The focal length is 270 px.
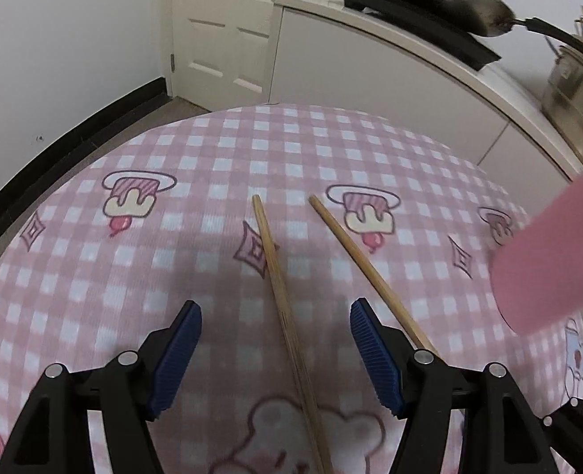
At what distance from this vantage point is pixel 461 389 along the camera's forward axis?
64mm

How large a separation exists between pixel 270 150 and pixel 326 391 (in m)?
0.16

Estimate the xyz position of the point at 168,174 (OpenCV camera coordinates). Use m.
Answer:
(-0.080, -0.041, 0.164)

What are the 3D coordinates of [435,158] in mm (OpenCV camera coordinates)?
(138, -74, 229)

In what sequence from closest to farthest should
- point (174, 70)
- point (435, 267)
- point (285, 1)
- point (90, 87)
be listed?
point (435, 267) < point (285, 1) < point (90, 87) < point (174, 70)

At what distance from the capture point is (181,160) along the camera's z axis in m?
0.17

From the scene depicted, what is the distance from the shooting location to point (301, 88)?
0.42 m

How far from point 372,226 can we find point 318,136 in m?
0.09

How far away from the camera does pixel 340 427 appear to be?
0.345 ft

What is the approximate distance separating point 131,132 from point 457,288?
147.4 cm

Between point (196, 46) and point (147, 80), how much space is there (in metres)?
0.40

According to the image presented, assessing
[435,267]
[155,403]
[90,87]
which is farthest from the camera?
[90,87]

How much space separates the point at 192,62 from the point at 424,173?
1372 mm

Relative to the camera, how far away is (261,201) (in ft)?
0.54

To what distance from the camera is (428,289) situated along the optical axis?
15.3 cm

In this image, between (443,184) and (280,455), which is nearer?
(280,455)

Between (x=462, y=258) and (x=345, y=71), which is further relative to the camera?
(x=345, y=71)

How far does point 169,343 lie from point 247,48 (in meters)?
1.18

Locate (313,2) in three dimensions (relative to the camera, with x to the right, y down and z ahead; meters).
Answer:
(0.039, -0.350, 0.298)

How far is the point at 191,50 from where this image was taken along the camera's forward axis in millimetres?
1059

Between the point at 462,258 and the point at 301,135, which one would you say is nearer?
the point at 462,258

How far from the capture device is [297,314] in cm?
13.2

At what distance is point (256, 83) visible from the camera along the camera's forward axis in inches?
41.36
